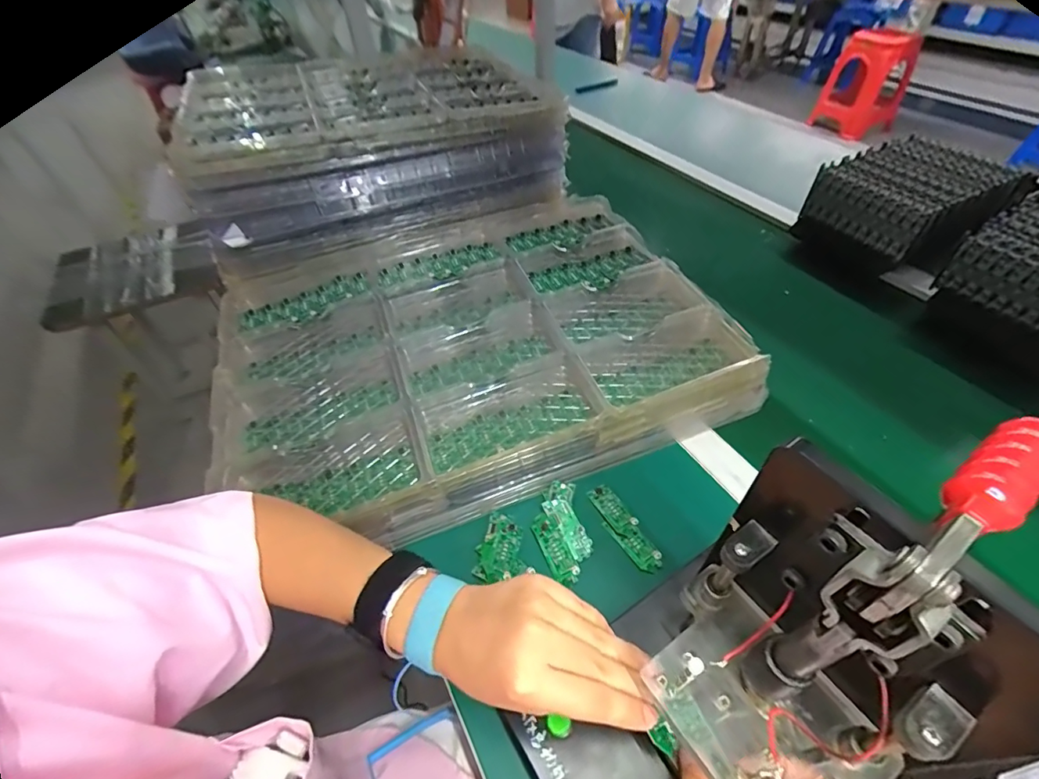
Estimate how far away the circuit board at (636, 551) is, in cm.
41.8
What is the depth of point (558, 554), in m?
0.408
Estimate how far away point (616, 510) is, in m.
0.435
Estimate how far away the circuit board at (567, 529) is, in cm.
42.4
